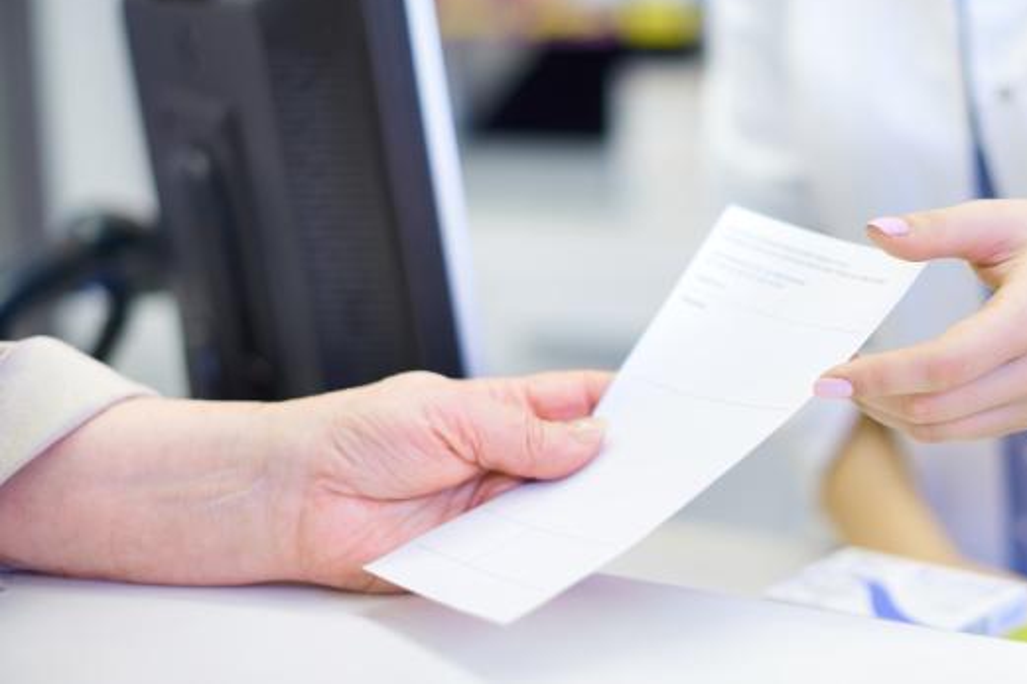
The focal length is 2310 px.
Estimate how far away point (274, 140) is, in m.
0.971
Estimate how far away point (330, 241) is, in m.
0.977
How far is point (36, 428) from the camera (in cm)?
82.2
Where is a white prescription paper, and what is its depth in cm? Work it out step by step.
Position in the image: (671, 412)
Edge pixels: (450, 606), (868, 247)
Span in the image = sqrt((868 - 450)^2 + (606 - 247)^2) = 551 px
Real span ≈ 18.5 cm
Depth = focal length * real span / span in the image = 2310 * 18.5 / 551 = 77.6 cm
